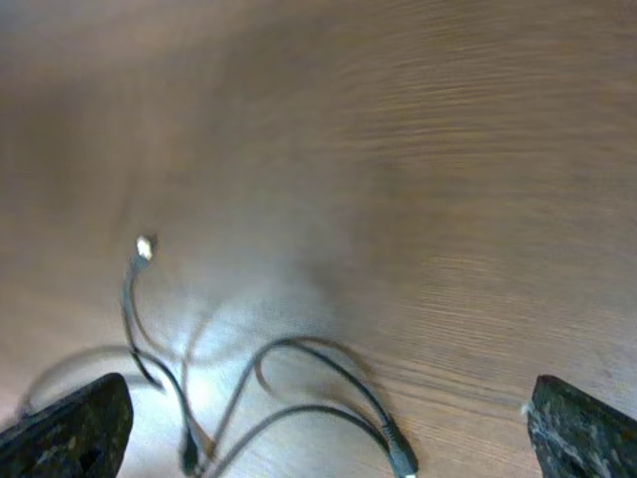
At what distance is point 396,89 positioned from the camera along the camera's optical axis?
0.278 m

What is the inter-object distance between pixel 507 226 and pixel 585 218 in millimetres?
41

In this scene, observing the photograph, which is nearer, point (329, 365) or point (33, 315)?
point (329, 365)

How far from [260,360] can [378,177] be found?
210mm

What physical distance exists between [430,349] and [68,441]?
256mm

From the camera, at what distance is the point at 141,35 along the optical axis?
0.420m

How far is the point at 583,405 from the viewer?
75 mm

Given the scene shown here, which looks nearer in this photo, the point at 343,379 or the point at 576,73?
the point at 576,73

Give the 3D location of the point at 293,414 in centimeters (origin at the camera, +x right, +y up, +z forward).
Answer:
(-2.2, -15.8, 38.8)

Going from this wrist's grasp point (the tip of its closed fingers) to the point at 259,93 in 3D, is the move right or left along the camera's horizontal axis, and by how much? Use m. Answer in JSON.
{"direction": "left", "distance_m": 0.050}

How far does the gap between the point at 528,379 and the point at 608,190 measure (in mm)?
121

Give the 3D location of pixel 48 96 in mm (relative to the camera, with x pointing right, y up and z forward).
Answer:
(-340, 180, 549)

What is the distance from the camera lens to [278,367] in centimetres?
38.9

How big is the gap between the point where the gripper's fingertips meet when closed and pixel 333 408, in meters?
0.284

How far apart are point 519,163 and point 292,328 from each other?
0.729 ft

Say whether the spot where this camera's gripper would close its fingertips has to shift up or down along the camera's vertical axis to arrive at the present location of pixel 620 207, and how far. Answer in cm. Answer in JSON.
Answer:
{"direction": "up", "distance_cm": 5.1}

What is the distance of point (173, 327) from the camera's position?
477 millimetres

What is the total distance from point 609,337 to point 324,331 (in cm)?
19.7

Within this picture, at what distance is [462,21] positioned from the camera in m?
0.247

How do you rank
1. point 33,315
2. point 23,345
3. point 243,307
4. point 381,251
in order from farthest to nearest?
1. point 23,345
2. point 33,315
3. point 243,307
4. point 381,251

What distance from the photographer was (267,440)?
0.417 metres

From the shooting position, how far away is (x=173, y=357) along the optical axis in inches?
19.20

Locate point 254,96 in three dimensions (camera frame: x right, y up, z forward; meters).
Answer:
(-0.052, 0.115, 0.350)

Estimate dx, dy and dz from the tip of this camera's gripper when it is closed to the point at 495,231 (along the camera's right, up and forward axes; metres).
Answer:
(0.104, 0.039, 0.162)

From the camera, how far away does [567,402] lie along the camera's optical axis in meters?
0.079

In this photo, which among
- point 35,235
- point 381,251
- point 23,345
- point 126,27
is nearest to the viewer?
point 381,251
